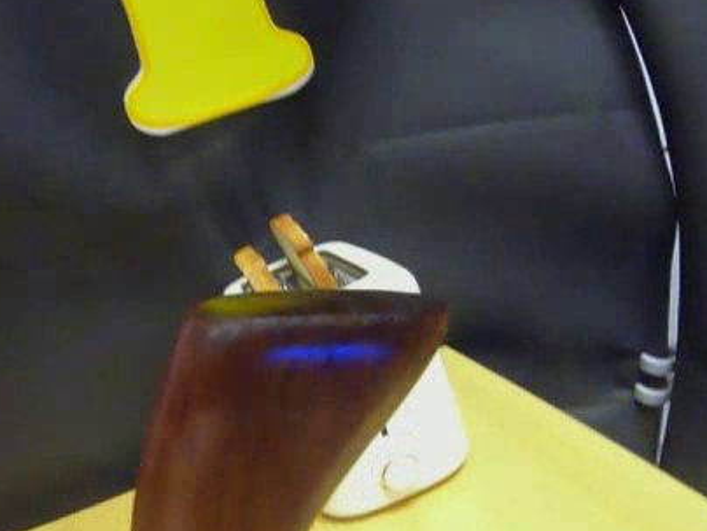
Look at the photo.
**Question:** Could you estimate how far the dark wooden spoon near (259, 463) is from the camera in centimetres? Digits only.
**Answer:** 6.5

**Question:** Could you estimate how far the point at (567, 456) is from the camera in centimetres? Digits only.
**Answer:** 37.6

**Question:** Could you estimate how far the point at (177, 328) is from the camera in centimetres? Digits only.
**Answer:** 49.5

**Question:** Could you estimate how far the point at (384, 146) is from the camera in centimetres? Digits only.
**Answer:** 53.4

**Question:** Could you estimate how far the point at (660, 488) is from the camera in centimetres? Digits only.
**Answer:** 31.0

